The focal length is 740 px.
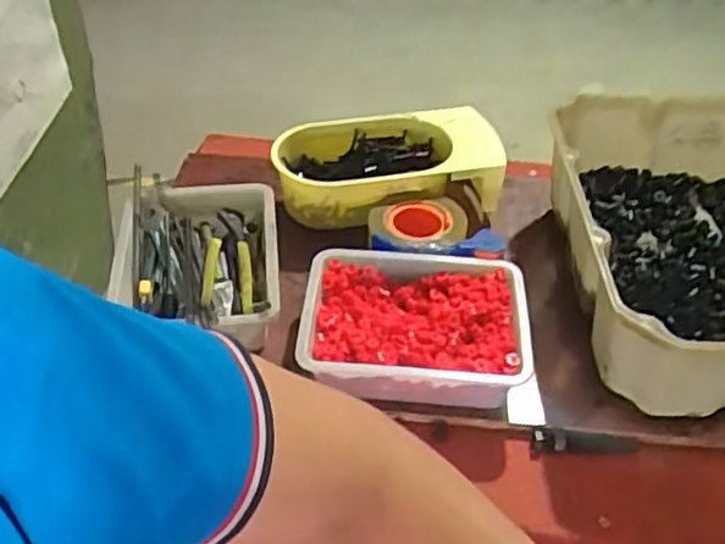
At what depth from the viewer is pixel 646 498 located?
2.320ft

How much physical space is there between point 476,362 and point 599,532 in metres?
0.193

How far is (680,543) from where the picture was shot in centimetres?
68.2

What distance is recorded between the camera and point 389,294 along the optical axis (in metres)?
0.827

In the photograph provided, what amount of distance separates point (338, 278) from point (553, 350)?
29.2cm

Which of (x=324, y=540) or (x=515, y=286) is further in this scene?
(x=515, y=286)

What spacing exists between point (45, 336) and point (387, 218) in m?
0.680

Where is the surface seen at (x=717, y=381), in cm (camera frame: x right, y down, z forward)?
(33.5, 10.3, 69.5)

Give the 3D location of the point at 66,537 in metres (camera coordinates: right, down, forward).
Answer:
(-0.087, 0.078, 0.217)

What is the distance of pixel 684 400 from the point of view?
72.1cm

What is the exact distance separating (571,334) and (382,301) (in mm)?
244

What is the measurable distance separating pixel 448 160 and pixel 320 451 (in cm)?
66.1

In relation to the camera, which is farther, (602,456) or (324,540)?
(602,456)

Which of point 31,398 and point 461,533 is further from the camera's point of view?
point 461,533

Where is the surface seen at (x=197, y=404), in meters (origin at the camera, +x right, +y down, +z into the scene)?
(-0.054, 0.043, 0.242)

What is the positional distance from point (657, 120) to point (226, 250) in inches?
22.99

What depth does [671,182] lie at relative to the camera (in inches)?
39.51

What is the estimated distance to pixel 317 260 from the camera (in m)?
0.832

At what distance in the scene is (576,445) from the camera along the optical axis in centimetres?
74.0

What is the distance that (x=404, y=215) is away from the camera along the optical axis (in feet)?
2.918

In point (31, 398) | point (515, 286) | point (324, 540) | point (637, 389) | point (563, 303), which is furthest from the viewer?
point (563, 303)

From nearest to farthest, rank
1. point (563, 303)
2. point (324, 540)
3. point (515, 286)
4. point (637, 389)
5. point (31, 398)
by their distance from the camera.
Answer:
point (31, 398) → point (324, 540) → point (637, 389) → point (515, 286) → point (563, 303)

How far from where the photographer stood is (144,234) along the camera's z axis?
87.4cm
